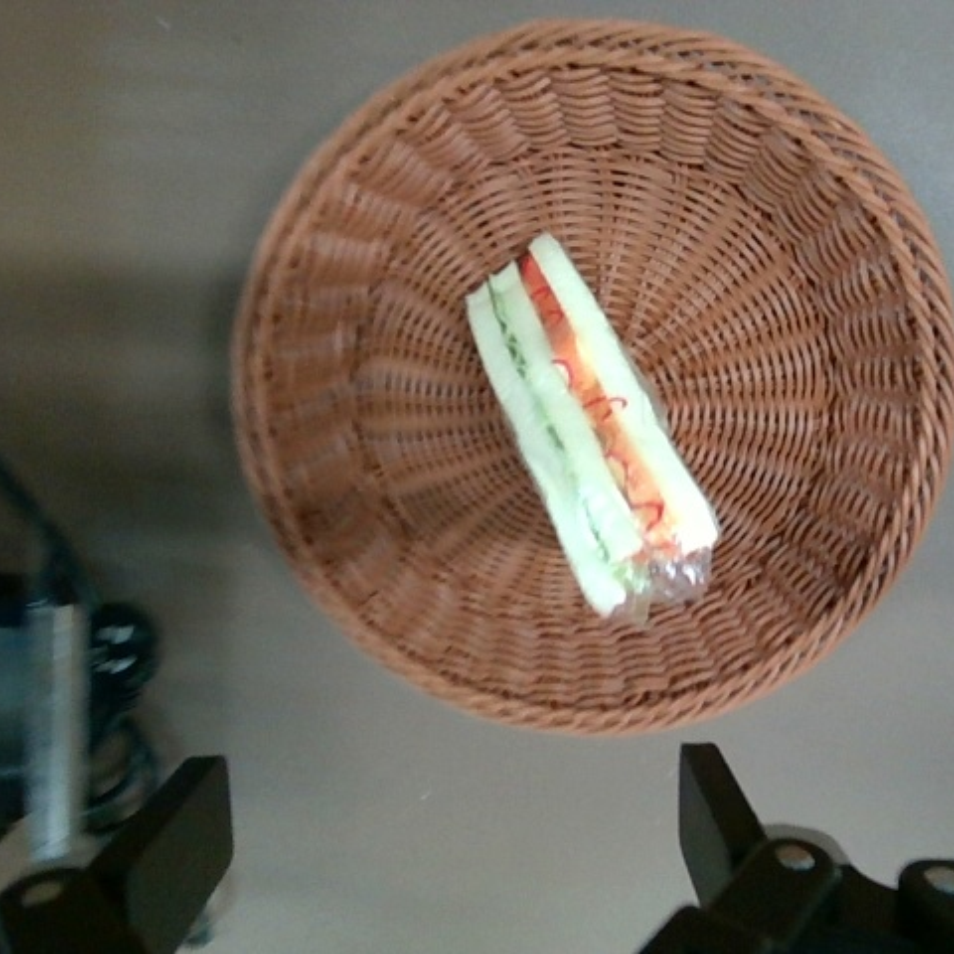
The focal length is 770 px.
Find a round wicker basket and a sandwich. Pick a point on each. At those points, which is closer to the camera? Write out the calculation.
Round wicker basket: at (368, 301), depth: about 34.1 cm
Sandwich: at (593, 448), depth: about 26.9 cm
Depths: 26.9 < 34.1
Answer: sandwich
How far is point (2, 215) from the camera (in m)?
0.35
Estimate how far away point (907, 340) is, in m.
0.30
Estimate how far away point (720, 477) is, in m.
0.36
